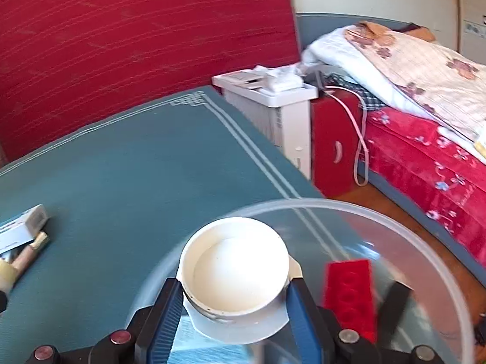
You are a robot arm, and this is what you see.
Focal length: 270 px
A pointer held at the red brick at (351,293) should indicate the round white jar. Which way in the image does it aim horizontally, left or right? left
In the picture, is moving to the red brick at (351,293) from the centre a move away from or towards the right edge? towards
